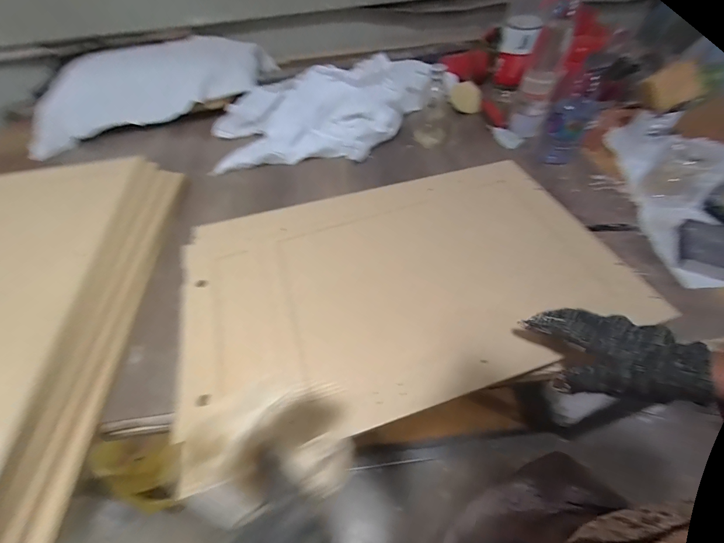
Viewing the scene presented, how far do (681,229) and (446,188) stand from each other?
0.38 m

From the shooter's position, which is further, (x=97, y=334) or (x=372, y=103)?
(x=372, y=103)

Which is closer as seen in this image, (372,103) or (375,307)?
(375,307)

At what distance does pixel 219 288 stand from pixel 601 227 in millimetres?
652

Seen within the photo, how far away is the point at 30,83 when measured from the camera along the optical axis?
1.08 metres

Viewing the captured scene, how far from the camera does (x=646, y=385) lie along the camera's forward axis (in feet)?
0.99

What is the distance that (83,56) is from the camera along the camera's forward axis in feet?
3.10

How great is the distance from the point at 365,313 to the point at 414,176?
36.8cm

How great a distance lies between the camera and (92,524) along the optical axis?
98.1 centimetres

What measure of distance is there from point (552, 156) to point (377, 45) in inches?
25.83

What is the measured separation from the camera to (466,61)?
0.86m

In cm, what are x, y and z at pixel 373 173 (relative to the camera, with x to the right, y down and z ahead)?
(2.6, -21.3, 69.9)

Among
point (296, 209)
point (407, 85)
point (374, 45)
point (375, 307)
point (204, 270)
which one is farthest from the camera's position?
point (374, 45)

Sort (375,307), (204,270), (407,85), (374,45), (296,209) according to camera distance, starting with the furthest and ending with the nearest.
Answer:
(374,45)
(407,85)
(296,209)
(204,270)
(375,307)

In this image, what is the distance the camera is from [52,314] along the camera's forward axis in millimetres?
594

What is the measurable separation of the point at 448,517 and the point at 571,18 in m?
1.30

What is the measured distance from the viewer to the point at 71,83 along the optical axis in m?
0.90

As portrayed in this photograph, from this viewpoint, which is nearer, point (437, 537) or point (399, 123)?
point (399, 123)

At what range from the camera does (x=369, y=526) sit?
101.2cm

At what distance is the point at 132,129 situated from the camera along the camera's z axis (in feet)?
2.79

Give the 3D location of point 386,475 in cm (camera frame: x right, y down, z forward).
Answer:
(8.2, 67.7, 107.5)

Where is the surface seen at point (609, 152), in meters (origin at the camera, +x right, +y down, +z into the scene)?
(0.504, -0.242, 0.658)

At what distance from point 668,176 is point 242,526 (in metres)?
0.78
